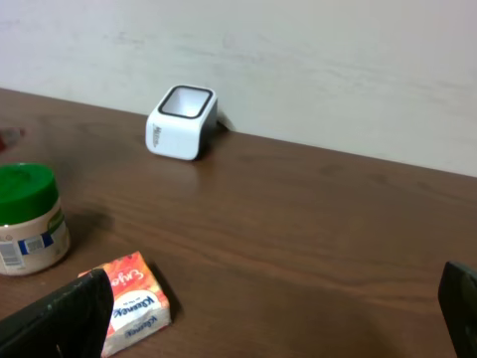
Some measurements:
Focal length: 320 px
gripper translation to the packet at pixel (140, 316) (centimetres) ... 9.7 to the left; 12.1 down; 10.1 forward
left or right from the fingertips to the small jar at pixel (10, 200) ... left
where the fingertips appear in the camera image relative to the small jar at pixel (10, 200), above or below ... below
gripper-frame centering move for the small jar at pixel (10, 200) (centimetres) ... 20.5 to the left; 4.9 down
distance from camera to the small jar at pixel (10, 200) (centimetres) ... 25.0
